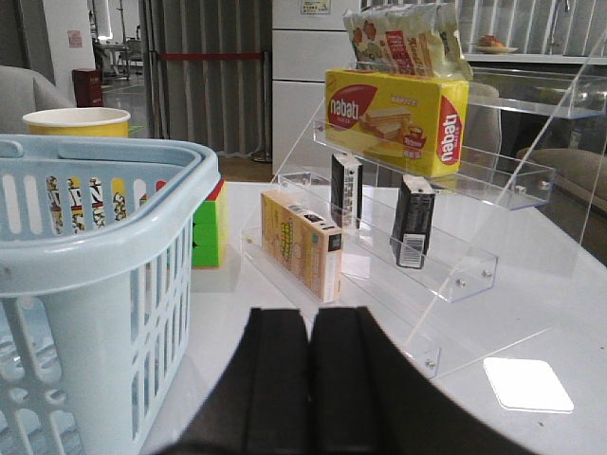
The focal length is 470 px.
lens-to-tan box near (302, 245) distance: 52 centimeters
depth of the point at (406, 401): 8 centimeters
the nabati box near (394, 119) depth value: 49 centimeters
